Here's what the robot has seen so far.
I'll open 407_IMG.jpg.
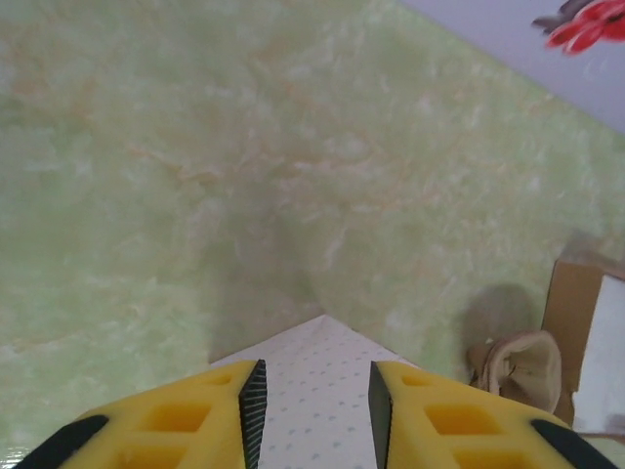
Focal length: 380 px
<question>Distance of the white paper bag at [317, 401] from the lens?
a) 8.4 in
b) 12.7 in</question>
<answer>a</answer>
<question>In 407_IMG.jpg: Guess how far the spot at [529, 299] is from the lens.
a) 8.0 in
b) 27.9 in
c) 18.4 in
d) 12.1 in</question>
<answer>c</answer>
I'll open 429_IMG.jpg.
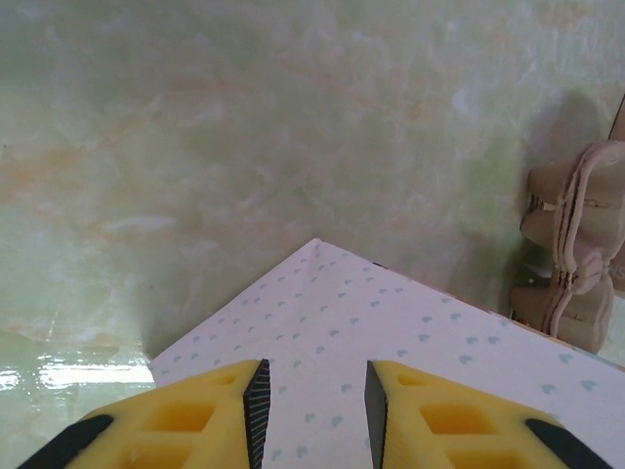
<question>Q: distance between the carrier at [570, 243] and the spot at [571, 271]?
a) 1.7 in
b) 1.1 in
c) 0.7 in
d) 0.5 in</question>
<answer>b</answer>
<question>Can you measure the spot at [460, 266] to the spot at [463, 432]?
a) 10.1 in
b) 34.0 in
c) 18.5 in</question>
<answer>a</answer>
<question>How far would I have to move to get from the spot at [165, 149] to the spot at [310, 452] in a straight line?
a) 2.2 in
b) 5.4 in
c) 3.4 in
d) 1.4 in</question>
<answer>b</answer>
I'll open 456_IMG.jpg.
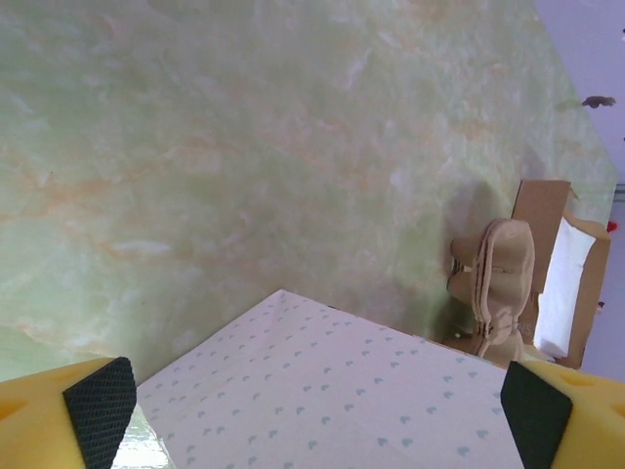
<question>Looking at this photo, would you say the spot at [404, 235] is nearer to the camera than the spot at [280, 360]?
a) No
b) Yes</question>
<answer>a</answer>
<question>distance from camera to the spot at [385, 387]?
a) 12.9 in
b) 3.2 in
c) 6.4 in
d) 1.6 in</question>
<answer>c</answer>
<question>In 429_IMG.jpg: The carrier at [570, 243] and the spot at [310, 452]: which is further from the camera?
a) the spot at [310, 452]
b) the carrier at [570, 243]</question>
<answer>b</answer>
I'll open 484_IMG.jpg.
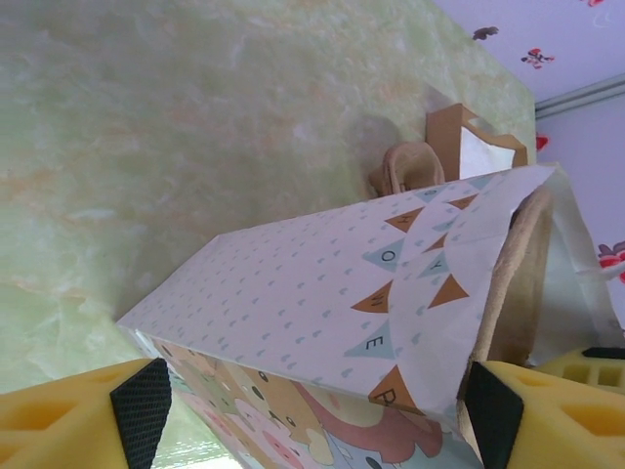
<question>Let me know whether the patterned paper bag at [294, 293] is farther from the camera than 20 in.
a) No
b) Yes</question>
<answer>a</answer>
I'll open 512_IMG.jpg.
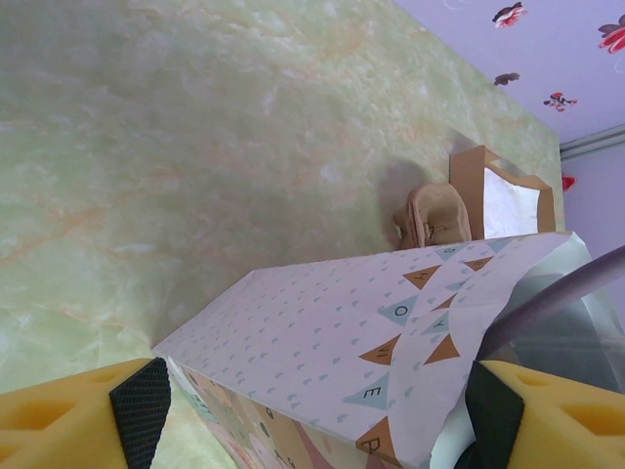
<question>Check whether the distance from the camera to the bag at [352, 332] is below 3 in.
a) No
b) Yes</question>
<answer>a</answer>
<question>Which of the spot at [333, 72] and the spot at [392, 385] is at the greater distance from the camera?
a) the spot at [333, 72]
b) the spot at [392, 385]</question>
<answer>a</answer>
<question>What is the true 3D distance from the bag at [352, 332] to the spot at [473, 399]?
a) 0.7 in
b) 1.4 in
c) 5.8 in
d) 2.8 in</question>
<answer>d</answer>
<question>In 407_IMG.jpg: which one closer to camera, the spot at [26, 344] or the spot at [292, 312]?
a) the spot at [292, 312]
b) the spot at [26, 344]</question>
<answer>b</answer>
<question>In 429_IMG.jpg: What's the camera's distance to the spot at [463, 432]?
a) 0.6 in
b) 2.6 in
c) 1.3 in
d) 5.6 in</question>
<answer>b</answer>
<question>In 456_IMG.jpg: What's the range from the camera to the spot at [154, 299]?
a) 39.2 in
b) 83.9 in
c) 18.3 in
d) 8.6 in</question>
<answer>d</answer>
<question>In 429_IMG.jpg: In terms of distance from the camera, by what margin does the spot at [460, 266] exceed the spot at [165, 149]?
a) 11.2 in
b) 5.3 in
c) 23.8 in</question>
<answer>b</answer>
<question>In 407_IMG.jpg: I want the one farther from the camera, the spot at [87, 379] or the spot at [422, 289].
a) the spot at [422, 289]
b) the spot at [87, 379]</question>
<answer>a</answer>
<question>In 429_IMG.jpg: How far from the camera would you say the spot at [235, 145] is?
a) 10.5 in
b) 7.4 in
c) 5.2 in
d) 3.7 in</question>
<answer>b</answer>
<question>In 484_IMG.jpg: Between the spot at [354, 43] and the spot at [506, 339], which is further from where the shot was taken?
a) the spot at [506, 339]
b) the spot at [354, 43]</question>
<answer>b</answer>
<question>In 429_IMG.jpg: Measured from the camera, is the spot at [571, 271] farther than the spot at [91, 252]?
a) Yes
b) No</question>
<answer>a</answer>
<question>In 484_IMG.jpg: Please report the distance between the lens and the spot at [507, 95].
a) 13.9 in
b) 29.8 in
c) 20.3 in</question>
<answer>b</answer>
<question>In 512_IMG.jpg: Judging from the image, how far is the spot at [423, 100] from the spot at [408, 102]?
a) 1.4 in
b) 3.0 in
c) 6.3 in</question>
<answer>a</answer>
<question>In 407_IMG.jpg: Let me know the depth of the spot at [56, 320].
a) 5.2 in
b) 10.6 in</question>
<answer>b</answer>
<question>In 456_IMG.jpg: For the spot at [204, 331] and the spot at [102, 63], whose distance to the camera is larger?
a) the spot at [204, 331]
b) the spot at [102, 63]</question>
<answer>a</answer>
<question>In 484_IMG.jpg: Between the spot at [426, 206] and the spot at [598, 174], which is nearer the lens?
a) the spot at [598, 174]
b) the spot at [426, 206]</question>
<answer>b</answer>
